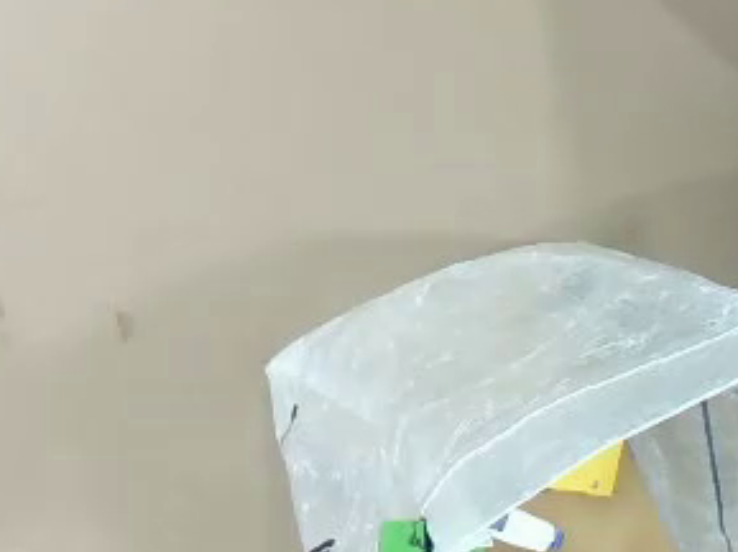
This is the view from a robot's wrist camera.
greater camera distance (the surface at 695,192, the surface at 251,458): surface at 695,192
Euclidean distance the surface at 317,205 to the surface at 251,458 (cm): 12.3
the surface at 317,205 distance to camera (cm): 44.0
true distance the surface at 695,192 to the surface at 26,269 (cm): 35.5
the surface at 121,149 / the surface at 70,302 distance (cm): 7.3
